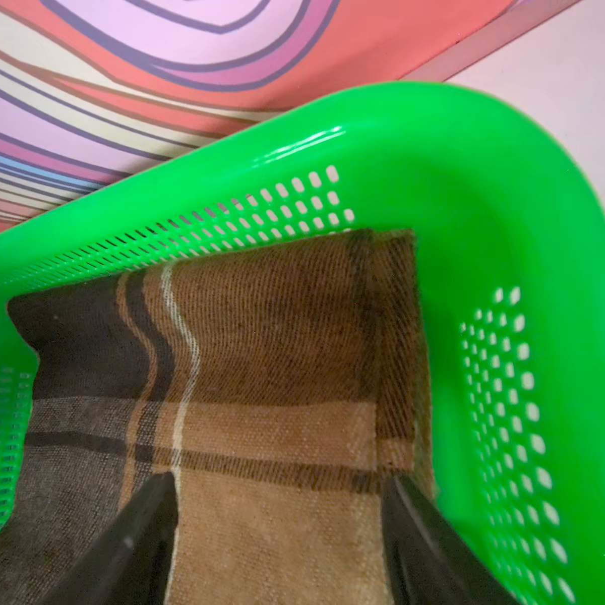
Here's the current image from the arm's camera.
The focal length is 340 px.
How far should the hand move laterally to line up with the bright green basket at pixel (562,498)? 7.0 centimeters to the right, roughly.
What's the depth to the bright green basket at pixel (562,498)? Estimated at 8.7 centimeters.
